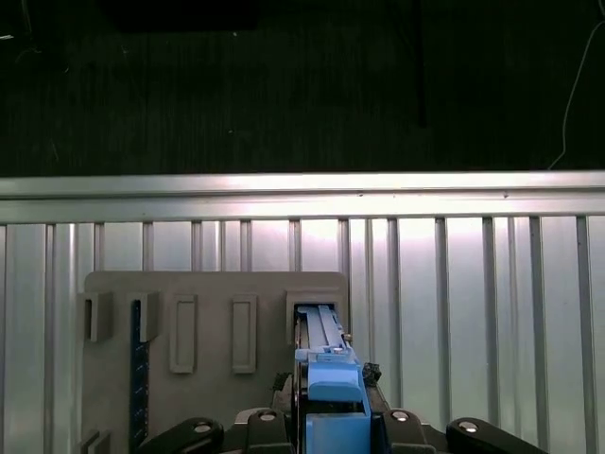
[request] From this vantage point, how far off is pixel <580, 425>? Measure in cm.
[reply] That's 30.1 cm.
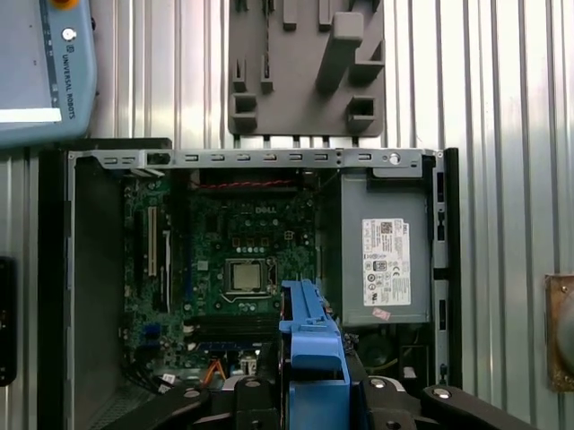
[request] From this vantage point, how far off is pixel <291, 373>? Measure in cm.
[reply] That's 12.6 cm.
